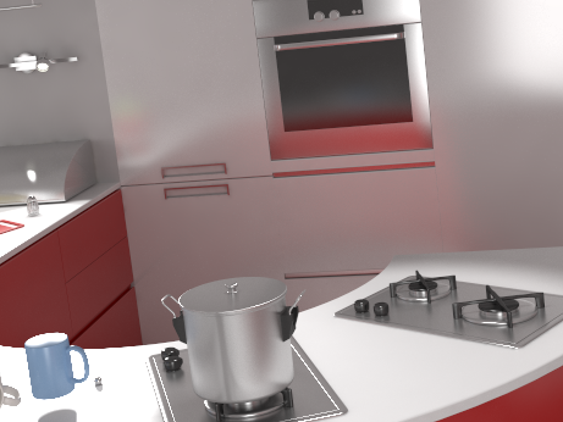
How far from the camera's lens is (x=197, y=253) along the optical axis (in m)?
4.15

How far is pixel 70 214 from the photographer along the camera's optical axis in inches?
145

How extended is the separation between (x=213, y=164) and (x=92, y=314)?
0.71 metres

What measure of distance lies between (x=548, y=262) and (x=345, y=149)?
4.91 feet

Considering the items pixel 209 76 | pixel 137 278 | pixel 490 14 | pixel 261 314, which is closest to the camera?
pixel 261 314

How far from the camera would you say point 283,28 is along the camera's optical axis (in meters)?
3.87

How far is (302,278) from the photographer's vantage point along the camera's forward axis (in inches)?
161

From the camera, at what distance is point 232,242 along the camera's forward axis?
162 inches

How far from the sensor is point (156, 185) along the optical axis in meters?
4.12

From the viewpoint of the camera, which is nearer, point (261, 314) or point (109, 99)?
point (261, 314)

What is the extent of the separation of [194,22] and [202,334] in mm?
2292

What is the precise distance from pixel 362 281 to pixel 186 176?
0.77 metres

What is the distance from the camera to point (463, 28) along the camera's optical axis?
3.74 meters

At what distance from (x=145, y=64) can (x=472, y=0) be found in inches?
47.9

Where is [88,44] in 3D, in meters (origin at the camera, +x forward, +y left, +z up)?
(4.04, 0.73, 0.63)

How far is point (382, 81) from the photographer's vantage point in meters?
3.84

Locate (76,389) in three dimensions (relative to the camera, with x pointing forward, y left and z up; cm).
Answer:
(209, 39, -34)

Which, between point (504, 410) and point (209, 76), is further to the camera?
point (209, 76)

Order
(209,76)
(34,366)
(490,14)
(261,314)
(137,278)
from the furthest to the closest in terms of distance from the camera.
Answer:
(137,278)
(209,76)
(490,14)
(34,366)
(261,314)

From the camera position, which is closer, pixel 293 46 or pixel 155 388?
pixel 155 388

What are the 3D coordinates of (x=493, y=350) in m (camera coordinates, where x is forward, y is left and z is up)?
(2.05, -0.40, -0.26)

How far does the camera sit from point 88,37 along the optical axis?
4.03m

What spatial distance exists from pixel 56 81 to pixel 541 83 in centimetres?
180
